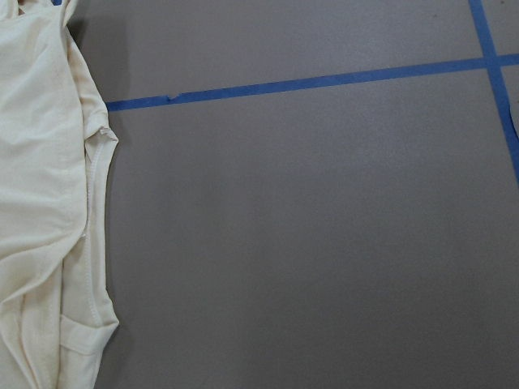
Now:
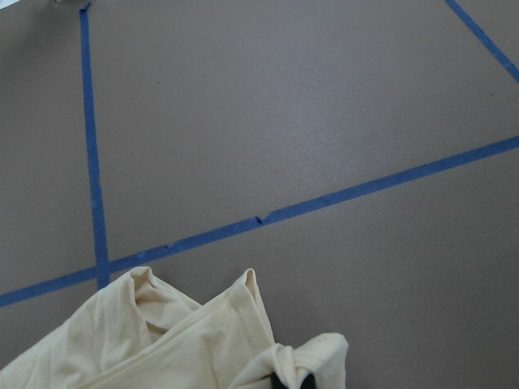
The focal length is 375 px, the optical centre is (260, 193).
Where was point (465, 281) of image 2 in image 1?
[318, 184]
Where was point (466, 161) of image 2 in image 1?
[374, 79]
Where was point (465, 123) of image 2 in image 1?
[392, 41]
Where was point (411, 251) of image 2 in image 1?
[284, 150]
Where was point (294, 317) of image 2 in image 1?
[166, 182]
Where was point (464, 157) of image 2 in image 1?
[373, 74]
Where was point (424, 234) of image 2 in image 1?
[302, 138]
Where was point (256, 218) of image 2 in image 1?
[166, 96]
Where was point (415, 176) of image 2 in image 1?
[319, 84]
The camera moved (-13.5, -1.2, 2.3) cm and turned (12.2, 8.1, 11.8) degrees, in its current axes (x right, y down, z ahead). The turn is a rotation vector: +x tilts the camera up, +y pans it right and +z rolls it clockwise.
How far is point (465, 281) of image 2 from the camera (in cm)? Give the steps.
Match in image 1: (318, 184)
Lens distortion: small
Corrected for the turn = (318, 184) rotated by (-12.2, -8.1, -11.8) degrees = (270, 258)
Shift in x = 270 - 465 = -195 px
Pixels from centre = 270 - 260 = 10 px
Depth = (focal length · move right - pixels from centre · move ahead) / shift = (375 · (-13.5) - 10 · 2.3) / (-195) = (-5062.5 - 23) / (-195) = -5085.5 / (-195) = 26.1 cm
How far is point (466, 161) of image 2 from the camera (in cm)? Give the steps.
Match in image 1: (374, 79)
Lens distortion: small
Corrected for the turn = (374, 79) rotated by (-12.2, -8.1, -11.8) degrees = (299, 150)
Shift in x = 299 - 466 = -167 px
Pixels from centre = 299 - 260 = 39 px
Depth = (focal length · move right - pixels from centre · move ahead) / shift = (375 · (-13.5) - 39 · 2.3) / (-167) = (-5062.5 - 89.7) / (-167) = -5152.2 / (-167) = 30.9 cm
